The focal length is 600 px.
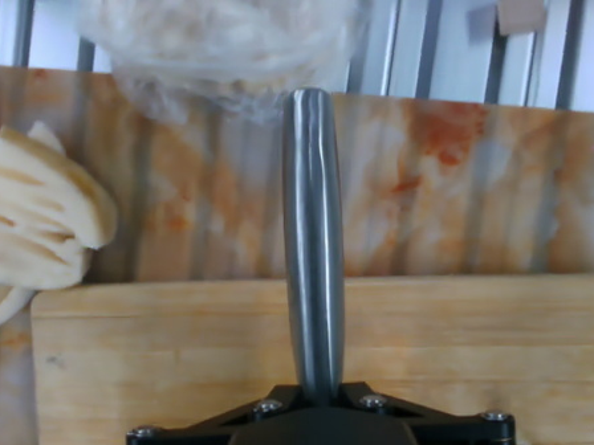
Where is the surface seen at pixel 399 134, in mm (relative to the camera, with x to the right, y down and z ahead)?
(61, -52, 352)

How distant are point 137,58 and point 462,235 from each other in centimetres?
20.6

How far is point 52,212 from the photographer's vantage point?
33.5cm

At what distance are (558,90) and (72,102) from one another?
0.946 ft

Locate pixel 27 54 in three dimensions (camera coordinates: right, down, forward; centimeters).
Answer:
(-16.3, -10.2, 37.6)

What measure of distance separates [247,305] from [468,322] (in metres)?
0.127

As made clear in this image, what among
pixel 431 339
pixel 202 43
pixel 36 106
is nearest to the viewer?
pixel 202 43

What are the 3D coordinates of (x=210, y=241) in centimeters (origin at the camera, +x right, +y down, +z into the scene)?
(-5.3, 1.2, 36.7)

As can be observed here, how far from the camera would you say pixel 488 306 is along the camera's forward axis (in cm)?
33.2

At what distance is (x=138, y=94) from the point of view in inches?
13.89

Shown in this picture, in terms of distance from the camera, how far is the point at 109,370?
357mm

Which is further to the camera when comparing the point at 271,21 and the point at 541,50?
the point at 541,50

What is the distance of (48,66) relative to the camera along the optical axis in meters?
0.374

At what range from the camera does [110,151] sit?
0.371 m

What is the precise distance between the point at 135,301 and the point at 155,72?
13.0 cm

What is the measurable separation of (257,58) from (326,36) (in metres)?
0.040

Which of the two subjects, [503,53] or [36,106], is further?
[36,106]

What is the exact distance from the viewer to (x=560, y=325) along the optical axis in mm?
328

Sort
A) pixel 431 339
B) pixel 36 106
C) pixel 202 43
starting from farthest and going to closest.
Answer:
1. pixel 36 106
2. pixel 431 339
3. pixel 202 43

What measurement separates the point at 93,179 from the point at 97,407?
0.441 feet

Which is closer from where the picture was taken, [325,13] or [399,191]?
[325,13]

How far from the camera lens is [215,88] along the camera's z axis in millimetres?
344

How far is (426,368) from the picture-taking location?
1.106 feet
